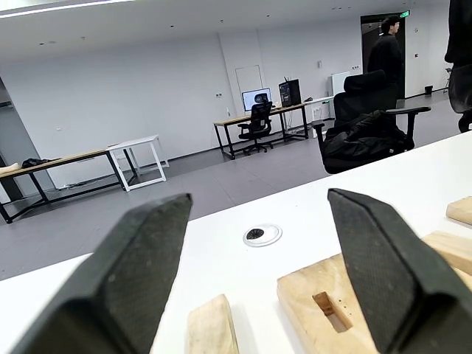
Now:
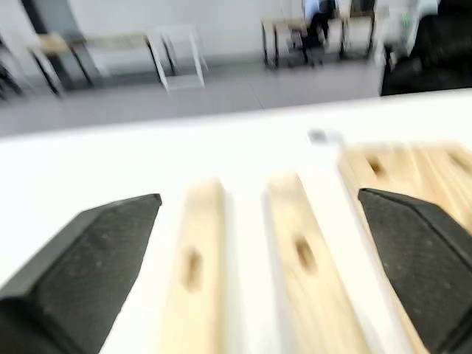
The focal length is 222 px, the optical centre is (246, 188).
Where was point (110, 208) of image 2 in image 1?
on the gripper
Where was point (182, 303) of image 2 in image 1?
out of view
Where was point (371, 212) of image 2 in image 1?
on the gripper
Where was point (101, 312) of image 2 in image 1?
on the gripper
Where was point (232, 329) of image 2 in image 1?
out of view
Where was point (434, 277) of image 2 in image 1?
on the gripper
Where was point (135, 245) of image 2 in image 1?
on the gripper
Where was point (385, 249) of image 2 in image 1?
on the gripper
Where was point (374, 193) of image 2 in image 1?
on the gripper
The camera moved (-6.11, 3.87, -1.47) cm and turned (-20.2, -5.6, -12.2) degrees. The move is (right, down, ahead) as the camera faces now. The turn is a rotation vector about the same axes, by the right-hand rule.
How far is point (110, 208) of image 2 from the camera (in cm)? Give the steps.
Same point in image 1: it moves with the camera, so can't triangulate
Estimated depth ~ 6.6 cm
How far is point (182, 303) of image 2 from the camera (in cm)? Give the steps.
Same point in image 1: out of view, so can't triangulate
Estimated depth ~ 16.5 cm
